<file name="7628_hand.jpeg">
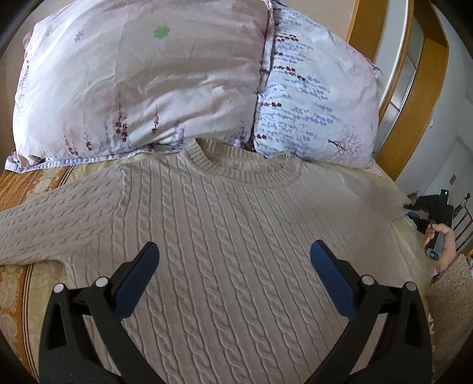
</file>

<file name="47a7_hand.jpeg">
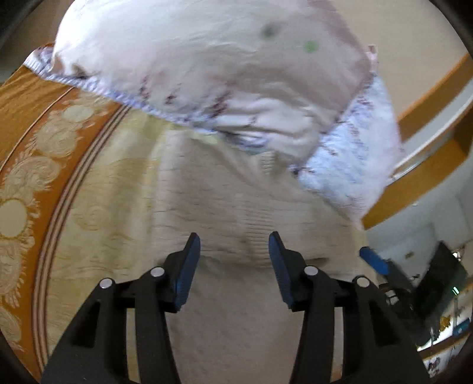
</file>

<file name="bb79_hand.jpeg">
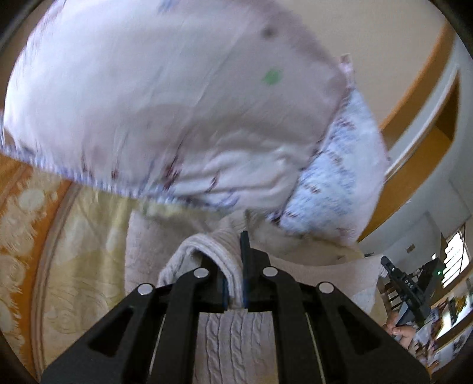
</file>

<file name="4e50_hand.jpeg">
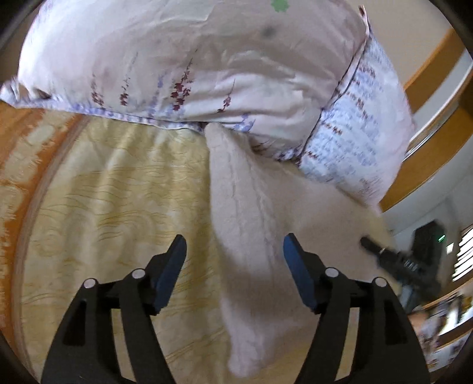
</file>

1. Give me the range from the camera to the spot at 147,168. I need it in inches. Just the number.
6.8
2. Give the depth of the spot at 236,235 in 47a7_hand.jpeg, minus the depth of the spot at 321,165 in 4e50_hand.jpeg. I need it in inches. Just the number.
-4.1
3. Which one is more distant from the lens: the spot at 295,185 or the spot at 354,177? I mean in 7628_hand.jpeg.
spot at 354,177
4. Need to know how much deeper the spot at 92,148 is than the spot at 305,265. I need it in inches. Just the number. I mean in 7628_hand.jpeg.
1.1
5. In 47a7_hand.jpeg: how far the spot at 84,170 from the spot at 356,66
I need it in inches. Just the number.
17.4
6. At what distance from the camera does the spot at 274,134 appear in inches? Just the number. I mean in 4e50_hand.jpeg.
9.5
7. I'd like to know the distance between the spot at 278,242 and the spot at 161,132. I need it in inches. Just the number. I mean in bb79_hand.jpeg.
10.4
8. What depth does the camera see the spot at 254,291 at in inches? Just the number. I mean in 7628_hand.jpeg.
6.3
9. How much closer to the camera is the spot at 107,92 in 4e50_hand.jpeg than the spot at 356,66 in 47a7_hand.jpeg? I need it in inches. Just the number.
3.1
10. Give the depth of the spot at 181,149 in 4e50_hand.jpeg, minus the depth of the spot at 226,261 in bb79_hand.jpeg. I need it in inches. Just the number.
4.7
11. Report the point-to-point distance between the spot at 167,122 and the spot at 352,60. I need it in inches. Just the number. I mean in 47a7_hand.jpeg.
13.2
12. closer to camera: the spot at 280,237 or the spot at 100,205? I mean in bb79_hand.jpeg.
spot at 100,205
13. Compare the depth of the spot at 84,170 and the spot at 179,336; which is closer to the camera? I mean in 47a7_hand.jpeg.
spot at 179,336
